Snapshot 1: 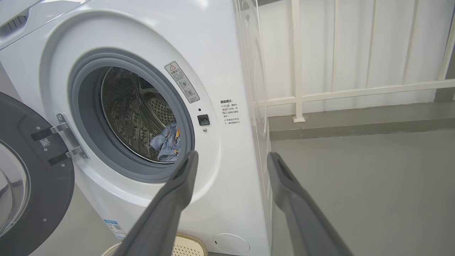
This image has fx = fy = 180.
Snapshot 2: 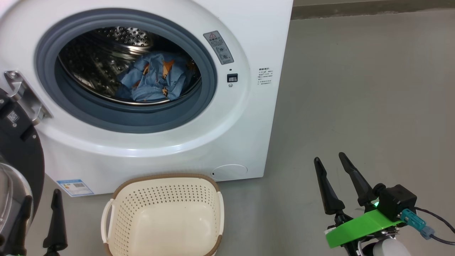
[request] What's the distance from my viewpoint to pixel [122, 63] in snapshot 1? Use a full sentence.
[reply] The camera is separated from pixel [122, 63] in snapshot 1 by 32.0 centimetres.
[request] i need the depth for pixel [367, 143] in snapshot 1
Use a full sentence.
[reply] The depth at pixel [367, 143] in snapshot 1 is 89.3 centimetres.
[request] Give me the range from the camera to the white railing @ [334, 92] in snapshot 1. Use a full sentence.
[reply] The white railing @ [334, 92] in snapshot 1 has a depth from the camera of 103.0 centimetres.
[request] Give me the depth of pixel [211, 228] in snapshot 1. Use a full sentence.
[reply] The distance between the lens and pixel [211, 228] in snapshot 1 is 44.7 centimetres.
